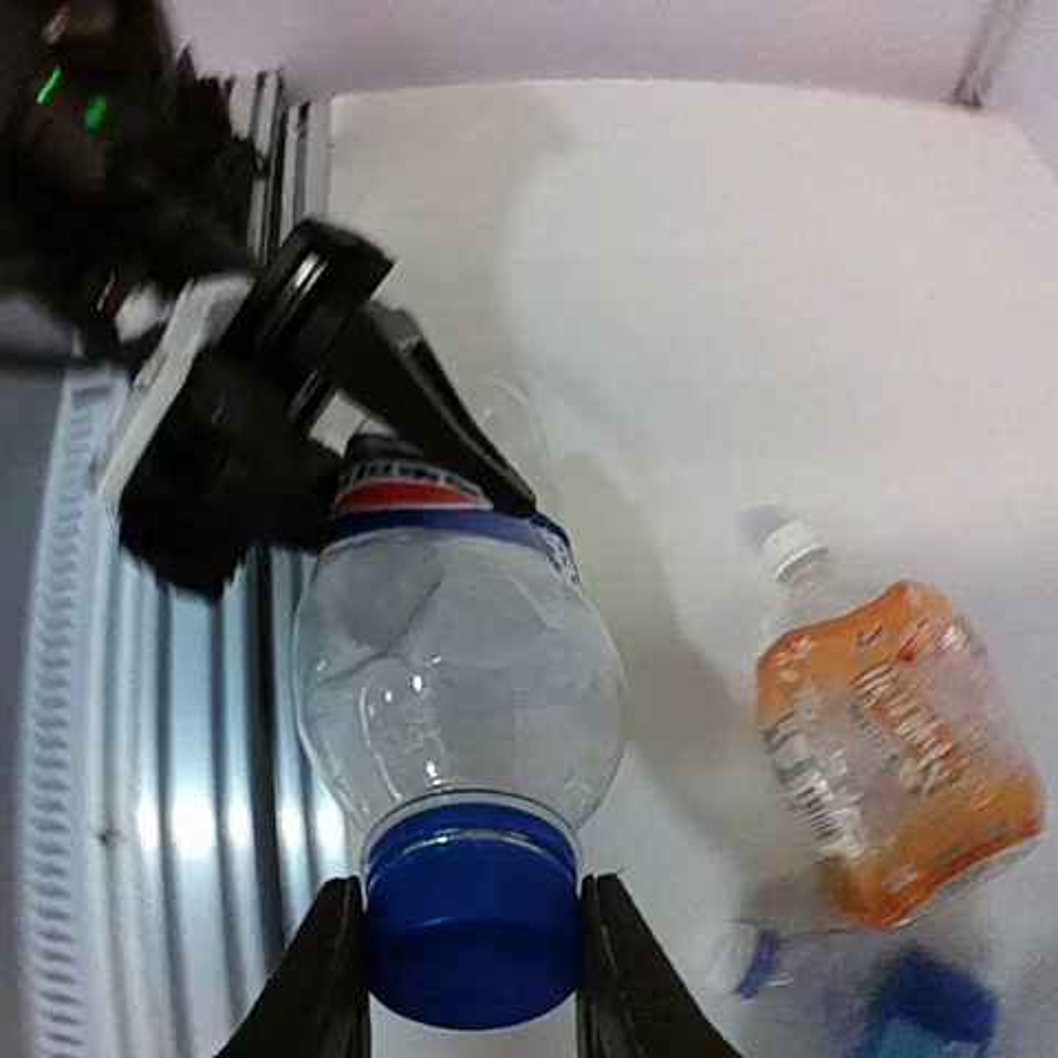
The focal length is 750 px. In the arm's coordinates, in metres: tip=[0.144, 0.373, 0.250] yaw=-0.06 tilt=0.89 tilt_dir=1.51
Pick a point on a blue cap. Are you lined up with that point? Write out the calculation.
Blue cap: at (470, 882)
Going straight down, the gripper lands at: (471, 913)
Error right in the image: about 0.000 m
Error up in the image: about 0.004 m
Image right, in the arm's axes = (cos(yaw), sin(yaw)) = (cos(-0.06), sin(-0.06)) = (0.998, -0.060)
Image up, in the arm's axes = (-sin(yaw), cos(yaw)) = (0.060, 0.998)
Move = error right * image right + error up * image up = 0.000 * (0.998, -0.060) + 0.004 * (0.060, 0.998) = (0.000, 0.004) m
Goal = tip + move = (0.144, 0.373) + (0.000, 0.004) = (0.144, 0.377) m
Length of the move = sqrt(0.000^2 + 0.004^2) = 0.004 m
Lined up (within 0.02 m)? 0.004 < 0.02, so yes
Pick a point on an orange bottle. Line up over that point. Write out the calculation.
Orange bottle: at (902, 761)
Going straight down, the gripper lands at: (471, 913)
Error right in the image: about 0.182 m
Error up in the image: about 0.032 m
Image right, in the arm's axes = (cos(yaw), sin(yaw)) = (cos(-0.06), sin(-0.06)) = (0.998, -0.060)
Image up, in the arm's axes = (-sin(yaw), cos(yaw)) = (0.060, 0.998)
Move = error right * image right + error up * image up = 0.182 * (0.998, -0.060) + 0.032 * (0.060, 0.998) = (0.184, 0.021) m
Goal = tip + move = (0.144, 0.373) + (0.184, 0.021) = (0.328, 0.394) m
Length of the move = sqrt(0.184^2 + 0.021^2) = 0.185 m
Lined up already (within 0.02 m)? 0.185 >= 0.02, so no
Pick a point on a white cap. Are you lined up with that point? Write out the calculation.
White cap: at (794, 541)
Going straight down, the gripper lands at: (471, 913)
Error right in the image: about 0.161 m
Error up in the image: about 0.149 m
Image right, in the arm's axes = (cos(yaw), sin(yaw)) = (cos(-0.06), sin(-0.06)) = (0.998, -0.060)
Image up, in the arm's axes = (-sin(yaw), cos(yaw)) = (0.060, 0.998)
Move = error right * image right + error up * image up = 0.161 * (0.998, -0.060) + 0.149 * (0.060, 0.998) = (0.170, 0.139) m
Goal = tip + move = (0.144, 0.373) + (0.170, 0.139) = (0.314, 0.512) m
Length of the move = sqrt(0.170^2 + 0.139^2) = 0.220 m
Lined up (within 0.02 m)? 0.220 >= 0.02, so no
